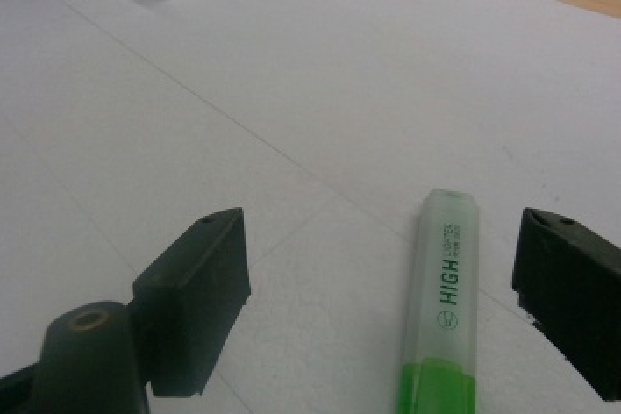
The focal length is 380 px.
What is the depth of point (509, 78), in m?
0.261
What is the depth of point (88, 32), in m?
0.300
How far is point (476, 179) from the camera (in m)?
0.201
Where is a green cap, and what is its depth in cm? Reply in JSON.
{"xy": [439, 390], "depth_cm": 12.2}
